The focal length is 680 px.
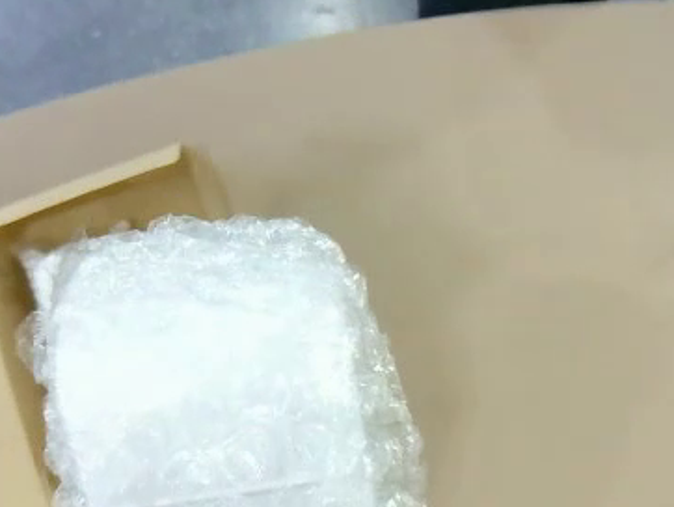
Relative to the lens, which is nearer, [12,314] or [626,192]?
[12,314]

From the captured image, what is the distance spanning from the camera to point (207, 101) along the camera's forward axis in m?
0.549

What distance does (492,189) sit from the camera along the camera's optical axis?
53.5 centimetres

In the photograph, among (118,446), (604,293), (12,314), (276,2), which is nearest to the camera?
(118,446)

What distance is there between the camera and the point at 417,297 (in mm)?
536

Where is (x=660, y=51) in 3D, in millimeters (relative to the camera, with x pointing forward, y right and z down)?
(531, 284, -180)

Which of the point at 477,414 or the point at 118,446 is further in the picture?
the point at 477,414

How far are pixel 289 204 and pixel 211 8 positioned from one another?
1102 millimetres

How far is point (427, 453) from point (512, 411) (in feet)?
0.258

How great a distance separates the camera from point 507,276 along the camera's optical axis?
0.533 m

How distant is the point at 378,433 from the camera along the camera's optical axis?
0.358ft

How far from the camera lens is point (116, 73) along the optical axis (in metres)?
1.484

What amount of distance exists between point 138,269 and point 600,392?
49.8cm

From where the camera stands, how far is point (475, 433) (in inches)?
20.93

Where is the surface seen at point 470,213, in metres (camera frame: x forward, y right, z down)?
(0.536, 0.107, -0.033)

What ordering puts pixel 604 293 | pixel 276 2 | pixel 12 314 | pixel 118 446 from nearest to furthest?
pixel 118 446 < pixel 12 314 < pixel 604 293 < pixel 276 2

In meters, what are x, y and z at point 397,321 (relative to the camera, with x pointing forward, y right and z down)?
(0.536, 0.049, 0.053)

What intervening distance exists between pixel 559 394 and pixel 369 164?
0.241 m

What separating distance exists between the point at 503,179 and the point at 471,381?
163mm

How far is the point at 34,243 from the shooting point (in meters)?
0.507

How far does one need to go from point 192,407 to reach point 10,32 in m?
1.705

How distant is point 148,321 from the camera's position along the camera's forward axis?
0.106m

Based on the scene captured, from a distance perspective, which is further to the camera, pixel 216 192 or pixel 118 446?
pixel 216 192
